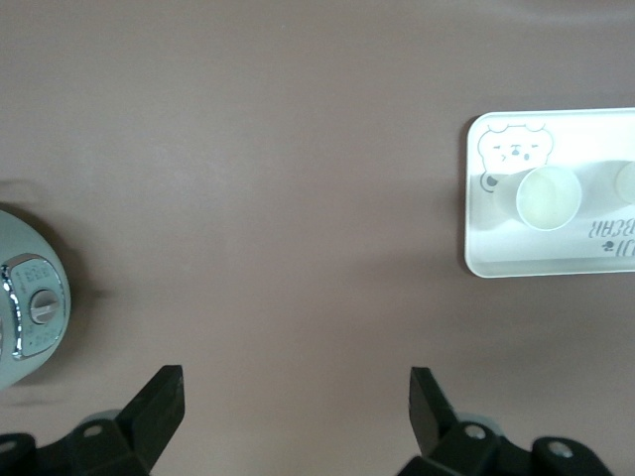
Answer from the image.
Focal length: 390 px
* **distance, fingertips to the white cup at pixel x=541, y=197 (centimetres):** 41
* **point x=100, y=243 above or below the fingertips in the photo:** above
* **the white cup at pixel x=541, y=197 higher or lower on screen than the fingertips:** higher
